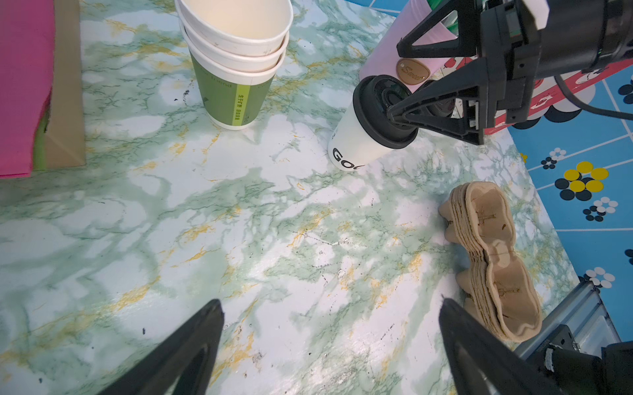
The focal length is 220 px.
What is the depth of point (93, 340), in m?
0.181
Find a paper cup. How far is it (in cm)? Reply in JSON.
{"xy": [234, 91], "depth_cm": 21.2}
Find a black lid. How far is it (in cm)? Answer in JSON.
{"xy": [381, 91], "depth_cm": 24.6}
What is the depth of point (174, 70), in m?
0.278
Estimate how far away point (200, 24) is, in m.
0.158
